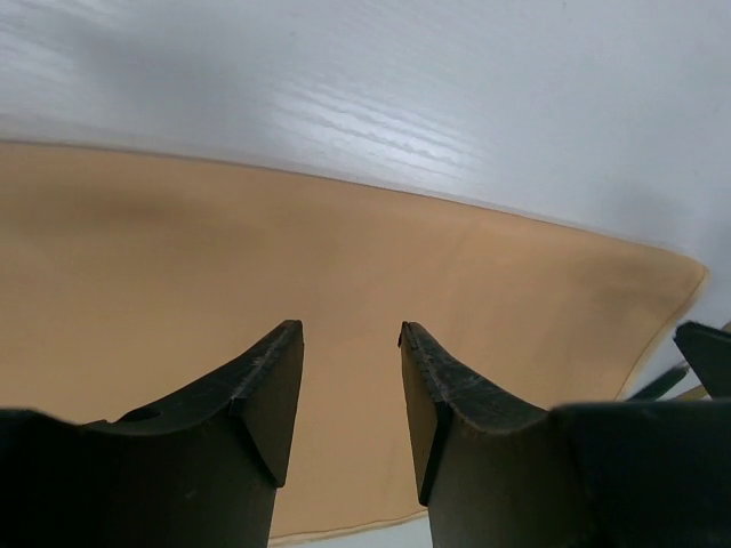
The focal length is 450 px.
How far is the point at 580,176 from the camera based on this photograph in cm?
28.0

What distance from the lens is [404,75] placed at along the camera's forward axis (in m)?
0.21

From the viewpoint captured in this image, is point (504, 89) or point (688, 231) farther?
point (688, 231)

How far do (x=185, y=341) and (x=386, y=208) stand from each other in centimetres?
12.0

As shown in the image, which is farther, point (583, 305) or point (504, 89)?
point (583, 305)

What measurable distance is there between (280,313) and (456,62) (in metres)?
0.15

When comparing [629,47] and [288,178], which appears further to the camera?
[629,47]

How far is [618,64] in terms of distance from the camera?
10.12 inches

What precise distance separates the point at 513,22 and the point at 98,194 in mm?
207

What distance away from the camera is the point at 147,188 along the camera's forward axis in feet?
0.60

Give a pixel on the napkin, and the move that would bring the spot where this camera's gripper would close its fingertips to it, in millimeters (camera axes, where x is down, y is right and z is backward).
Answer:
(343,274), offset (-19, -8, -88)

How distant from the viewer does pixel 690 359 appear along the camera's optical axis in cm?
26.8

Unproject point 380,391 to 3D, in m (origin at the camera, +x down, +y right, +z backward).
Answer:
(0.070, 0.008, -0.282)

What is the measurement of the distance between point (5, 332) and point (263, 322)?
0.11m

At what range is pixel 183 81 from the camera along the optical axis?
17.3cm

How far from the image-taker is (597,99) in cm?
26.2

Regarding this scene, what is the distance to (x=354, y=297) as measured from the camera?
0.808 feet

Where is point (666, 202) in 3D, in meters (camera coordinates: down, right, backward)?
(-0.058, 0.220, -0.327)
